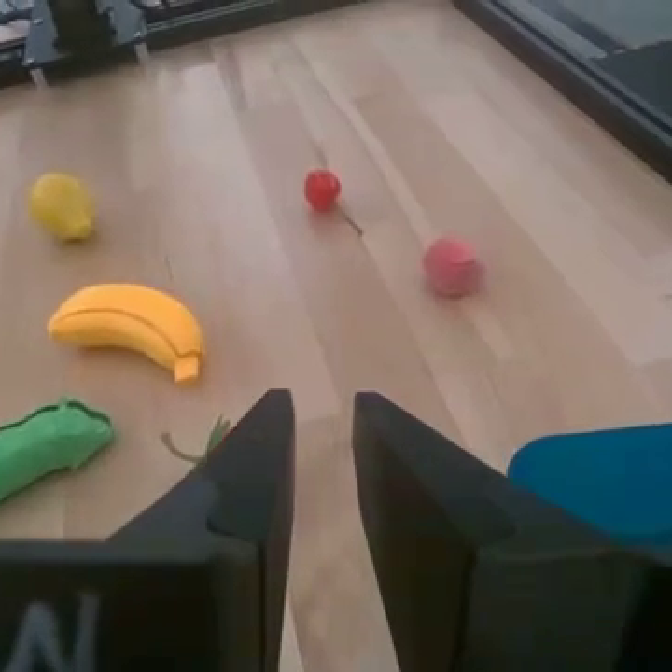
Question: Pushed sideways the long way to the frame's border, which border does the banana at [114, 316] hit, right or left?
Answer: right

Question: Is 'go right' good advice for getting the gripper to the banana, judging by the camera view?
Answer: no

